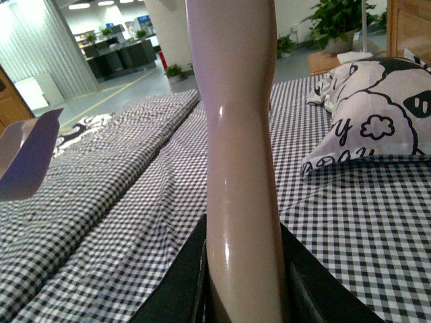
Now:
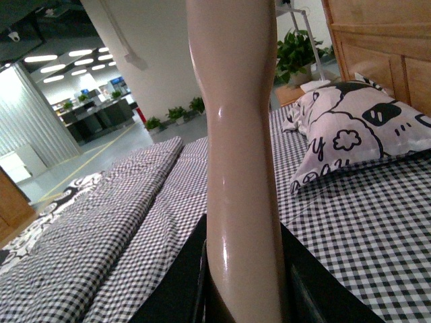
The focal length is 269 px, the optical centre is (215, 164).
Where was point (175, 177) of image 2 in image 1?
[183, 132]
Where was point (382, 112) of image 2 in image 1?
[429, 102]
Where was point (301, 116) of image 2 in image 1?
[330, 90]
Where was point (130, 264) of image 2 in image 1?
[122, 215]
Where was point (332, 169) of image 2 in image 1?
[352, 157]
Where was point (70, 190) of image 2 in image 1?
[78, 127]
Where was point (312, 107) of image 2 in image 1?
[345, 82]
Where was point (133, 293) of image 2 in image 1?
[119, 245]
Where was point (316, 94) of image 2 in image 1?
[354, 67]
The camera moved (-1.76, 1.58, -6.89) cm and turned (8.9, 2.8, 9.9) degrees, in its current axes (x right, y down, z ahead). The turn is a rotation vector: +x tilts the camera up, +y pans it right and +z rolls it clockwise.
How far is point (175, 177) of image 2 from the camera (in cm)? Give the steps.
Match in image 1: (183, 132)
Lens distortion: small
Corrected for the turn = (183, 132) rotated by (-8.9, -2.8, -9.9) degrees = (168, 181)
Shift in x = 168 - 175 = -7 px, too small to triangulate
Depth by eye ~ 130.6 cm
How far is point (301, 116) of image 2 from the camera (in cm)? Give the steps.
Match in image 1: (330, 90)
Lens distortion: small
Corrected for the turn = (330, 90) rotated by (-8.9, -2.8, -9.9) degrees = (301, 118)
Shift in y = 118 - 116 = 2 px, too small to triangulate
Depth by eye ~ 101.5 cm
